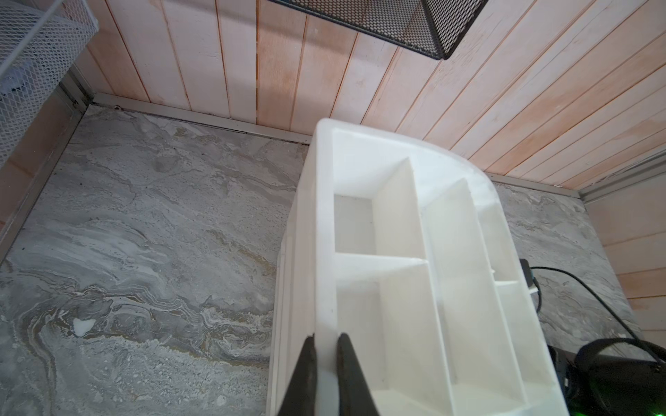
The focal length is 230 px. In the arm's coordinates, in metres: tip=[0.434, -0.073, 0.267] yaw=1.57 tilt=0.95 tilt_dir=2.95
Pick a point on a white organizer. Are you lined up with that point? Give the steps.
White organizer: at (399, 267)
Spot straight below the gripper: (278, 338)
Gap right in the picture ≈ 0.058 m
Gap up in the picture ≈ 0.041 m
Picture right, in the arm's axes = (cos(yaw), sin(yaw)) = (cos(1.57), sin(1.57)) = (0.001, 1.000)
Picture up, in the arm's axes = (-sin(yaw), cos(yaw)) = (-1.000, 0.001)
Move = gap right × picture right + gap up × picture up = 0.058 × (0.001, 1.000) + 0.041 × (-1.000, 0.001) = (-0.041, 0.058) m
New position = tip + move = (0.434, -0.073) + (-0.041, 0.058) = (0.393, -0.015) m
Distance to move = √((-0.041)² + 0.058²) = 0.071 m
Lined up (within 0.02 m)? 0.071 ≥ 0.02, so no
